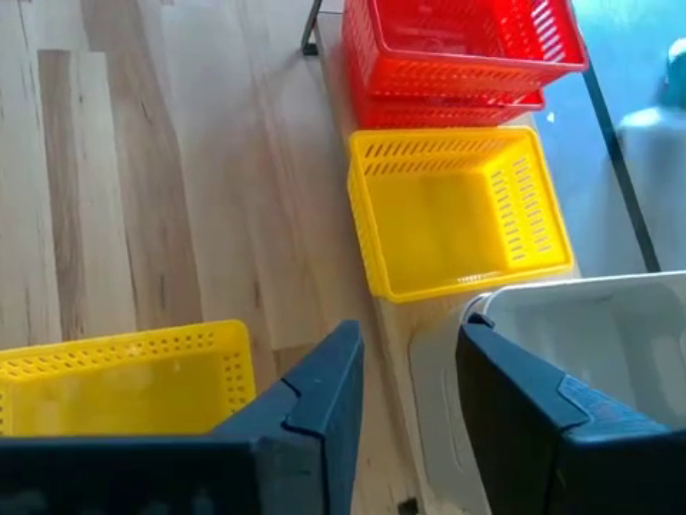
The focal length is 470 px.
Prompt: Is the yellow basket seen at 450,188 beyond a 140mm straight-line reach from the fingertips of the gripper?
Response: yes

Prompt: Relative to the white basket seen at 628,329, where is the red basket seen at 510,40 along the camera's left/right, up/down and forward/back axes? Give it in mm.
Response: 76mm left, then 270mm up, then 68mm forward

